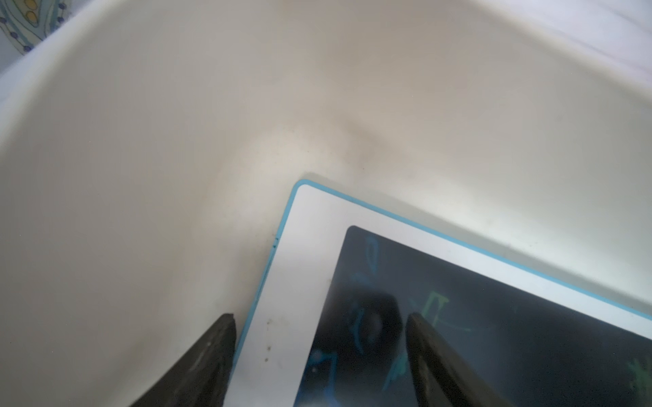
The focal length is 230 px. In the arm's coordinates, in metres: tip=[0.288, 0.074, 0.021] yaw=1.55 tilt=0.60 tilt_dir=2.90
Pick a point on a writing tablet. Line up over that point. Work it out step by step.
Writing tablet: at (555, 345)
Spot straight below the gripper: (322, 324)
Error right in the picture ≈ 0.113 m
Error up in the picture ≈ -0.015 m
Picture right, in the arm's axes = (cos(yaw), sin(yaw)) = (cos(1.55), sin(1.55)) = (0.021, 1.000)
Picture up, in the arm's axes = (-sin(yaw), cos(yaw)) = (-1.000, 0.021)
Move = error right × picture right + error up × picture up = 0.113 × (0.021, 1.000) + (-0.015) × (-1.000, 0.021) = (0.017, 0.113) m
New position = tip + move = (0.288, 0.074) + (0.017, 0.113) = (0.305, 0.187) m
Distance to move = √(0.017² + 0.113²) = 0.114 m
Already lined up (within 0.02 m)? 0.114 ≥ 0.02, so no
